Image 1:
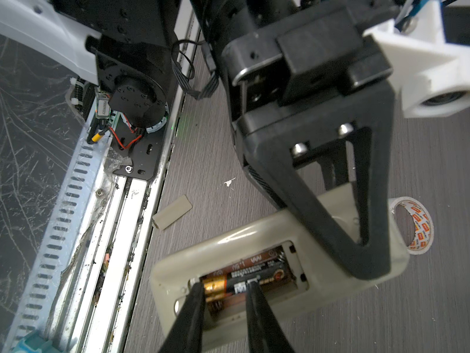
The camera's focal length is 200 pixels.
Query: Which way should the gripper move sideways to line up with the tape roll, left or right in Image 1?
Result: right
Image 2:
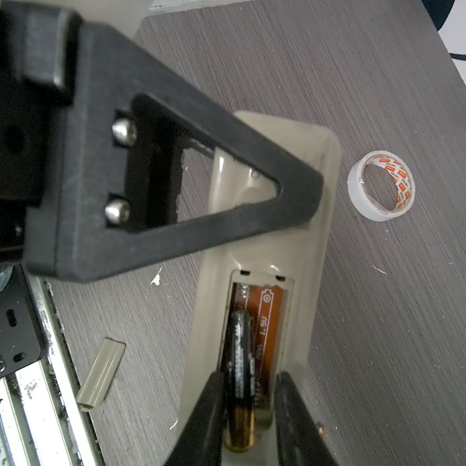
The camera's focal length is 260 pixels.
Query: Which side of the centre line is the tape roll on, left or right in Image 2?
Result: right
